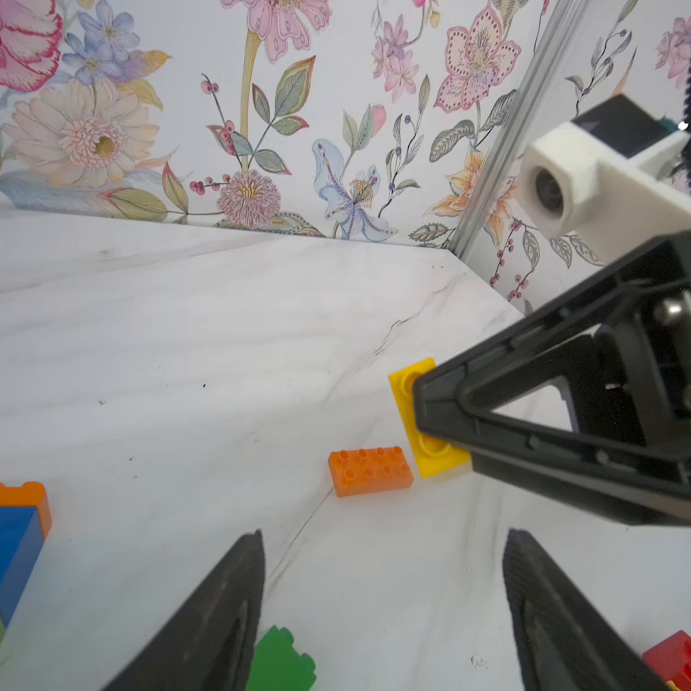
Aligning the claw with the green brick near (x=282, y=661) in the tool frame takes 5 cm left and 13 cm down.
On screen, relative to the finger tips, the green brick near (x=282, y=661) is lower.
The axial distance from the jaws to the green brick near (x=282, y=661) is 4 cm.
